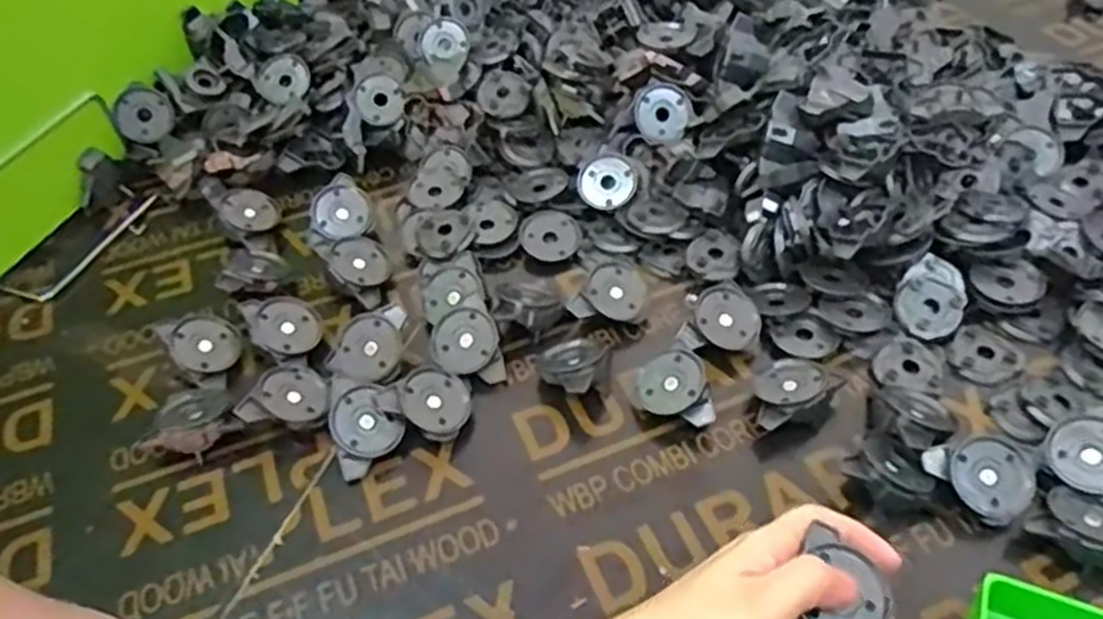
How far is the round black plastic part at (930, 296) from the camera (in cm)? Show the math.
Opposite edges: (929, 252), (929, 341)
True span ~ 5.7 cm
Apparent span = 341 - 252 = 89 px
Focal length ~ 830 px
Distance from the camera = focal length * true span / apparent span = 830 * 5.7 / 89 = 53.2 cm
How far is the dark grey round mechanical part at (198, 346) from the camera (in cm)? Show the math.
Opposite edges: (156, 335), (241, 335)
True span ~ 5.4 cm
Apparent span = 241 - 156 = 85 px
Distance from the camera = focal length * true span / apparent span = 830 * 5.4 / 85 = 52.7 cm
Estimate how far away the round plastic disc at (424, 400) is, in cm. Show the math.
Opposite edges: (383, 387), (459, 434)
True span ~ 5.3 cm
Apparent span = sqrt((459 - 383)**2 + (434 - 387)**2) = 89 px
Distance from the camera = focal length * true span / apparent span = 830 * 5.3 / 89 = 49.4 cm
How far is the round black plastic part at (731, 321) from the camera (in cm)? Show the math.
Opposite edges: (693, 318), (761, 318)
True span ~ 4.3 cm
Apparent span = 761 - 693 = 68 px
Distance from the camera = focal length * true span / apparent span = 830 * 4.3 / 68 = 52.5 cm
